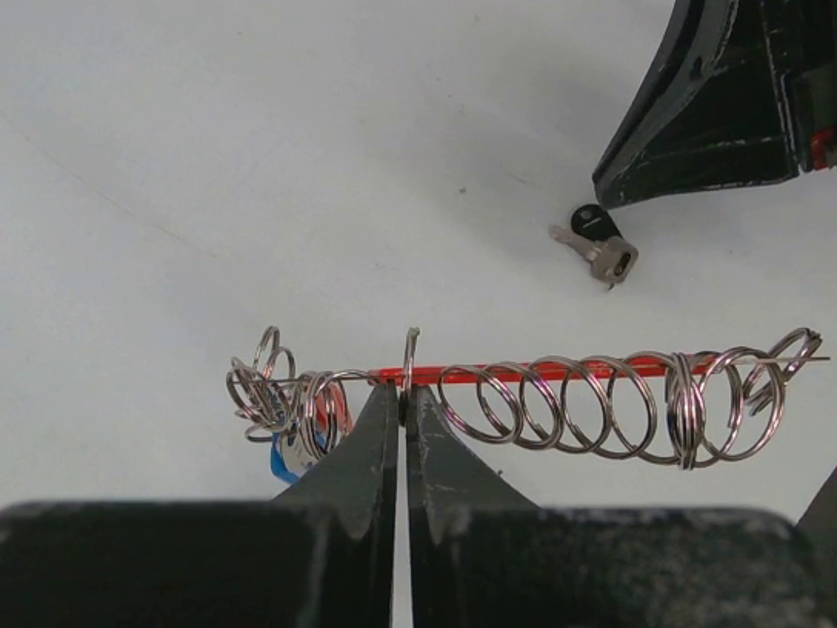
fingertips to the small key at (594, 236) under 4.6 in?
no

